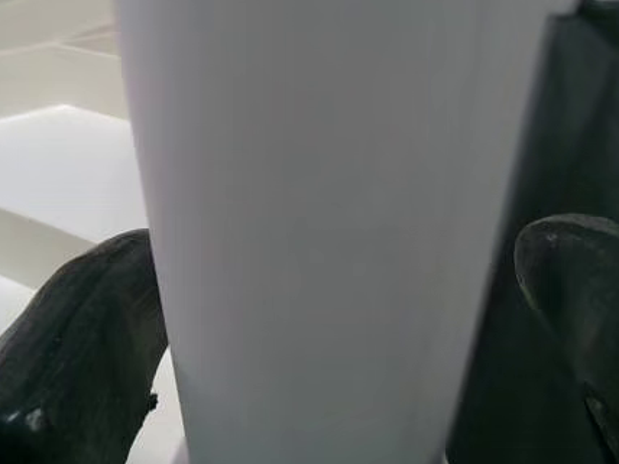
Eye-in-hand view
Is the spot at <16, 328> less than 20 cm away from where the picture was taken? Yes.
